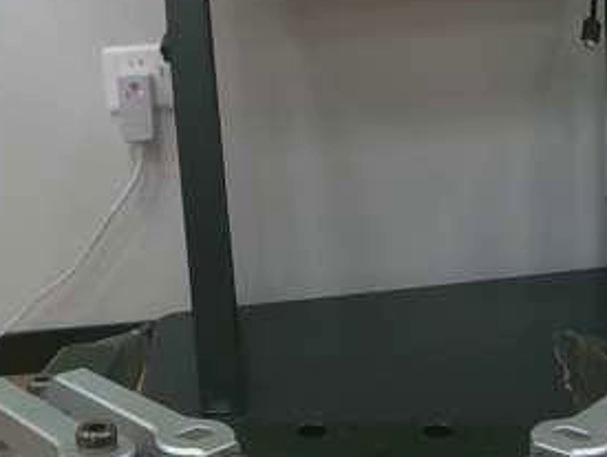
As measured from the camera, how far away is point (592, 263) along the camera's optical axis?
1.199 meters

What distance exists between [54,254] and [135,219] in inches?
4.69

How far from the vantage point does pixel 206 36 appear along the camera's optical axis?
827 millimetres

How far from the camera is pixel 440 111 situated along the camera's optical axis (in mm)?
1131

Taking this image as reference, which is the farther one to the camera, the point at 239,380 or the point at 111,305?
the point at 111,305

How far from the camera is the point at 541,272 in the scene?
1.203 meters

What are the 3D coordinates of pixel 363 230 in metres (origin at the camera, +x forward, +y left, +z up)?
(1.169, -0.080, -0.002)

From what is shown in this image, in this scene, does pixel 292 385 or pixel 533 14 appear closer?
pixel 292 385

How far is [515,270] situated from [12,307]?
684 mm

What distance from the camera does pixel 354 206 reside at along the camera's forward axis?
115.9cm

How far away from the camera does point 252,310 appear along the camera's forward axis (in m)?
1.125

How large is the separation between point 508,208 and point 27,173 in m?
0.641

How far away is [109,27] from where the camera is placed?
1.081 meters

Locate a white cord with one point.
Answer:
[14, 330]

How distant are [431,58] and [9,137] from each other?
55.6cm

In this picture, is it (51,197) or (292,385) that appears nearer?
(292,385)

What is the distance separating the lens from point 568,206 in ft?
3.857

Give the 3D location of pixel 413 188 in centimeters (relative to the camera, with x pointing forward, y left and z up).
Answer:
(115.7, -14.8, 5.4)
